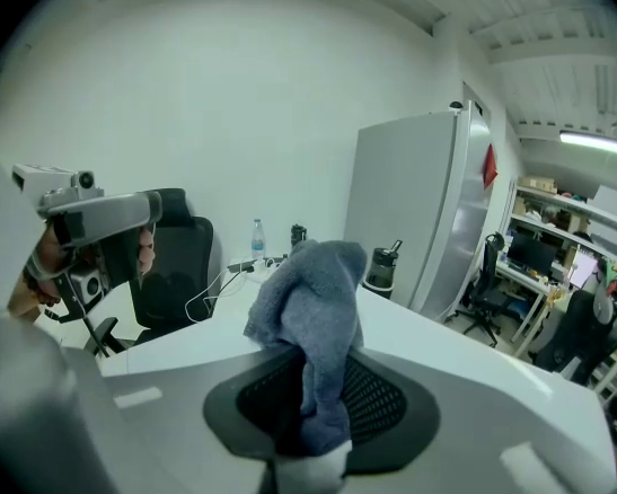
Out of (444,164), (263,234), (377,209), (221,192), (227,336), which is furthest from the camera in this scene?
(263,234)

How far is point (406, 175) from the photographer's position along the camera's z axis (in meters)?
0.552

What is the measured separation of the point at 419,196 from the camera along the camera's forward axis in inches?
20.19

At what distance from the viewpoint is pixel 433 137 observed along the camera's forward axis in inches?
16.96

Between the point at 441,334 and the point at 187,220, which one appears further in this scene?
the point at 187,220

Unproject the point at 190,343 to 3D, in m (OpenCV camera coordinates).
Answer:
(-0.110, 0.084, 0.126)

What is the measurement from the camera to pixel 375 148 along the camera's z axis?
681 millimetres

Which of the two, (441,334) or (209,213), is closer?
(441,334)

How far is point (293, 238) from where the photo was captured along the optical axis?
94.4 cm

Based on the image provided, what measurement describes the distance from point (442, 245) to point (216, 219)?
1.008 m

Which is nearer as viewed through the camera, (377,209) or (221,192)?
(377,209)

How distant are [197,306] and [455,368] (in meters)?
1.004

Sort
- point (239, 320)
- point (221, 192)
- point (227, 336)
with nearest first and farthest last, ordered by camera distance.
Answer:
point (227, 336) → point (239, 320) → point (221, 192)

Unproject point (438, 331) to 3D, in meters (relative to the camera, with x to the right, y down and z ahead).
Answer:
(0.149, 0.096, 0.148)

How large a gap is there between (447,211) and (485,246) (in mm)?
1695

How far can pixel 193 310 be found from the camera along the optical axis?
0.779m

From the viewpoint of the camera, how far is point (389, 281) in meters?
0.426

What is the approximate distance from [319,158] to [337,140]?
0.491 feet

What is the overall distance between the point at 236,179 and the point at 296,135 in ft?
1.231

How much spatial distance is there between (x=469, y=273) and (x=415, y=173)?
1.578 metres

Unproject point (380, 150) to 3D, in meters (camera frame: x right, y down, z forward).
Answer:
(0.303, -0.428, 0.653)

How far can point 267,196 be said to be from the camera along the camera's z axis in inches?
34.79

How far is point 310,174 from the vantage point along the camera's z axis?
89.4cm
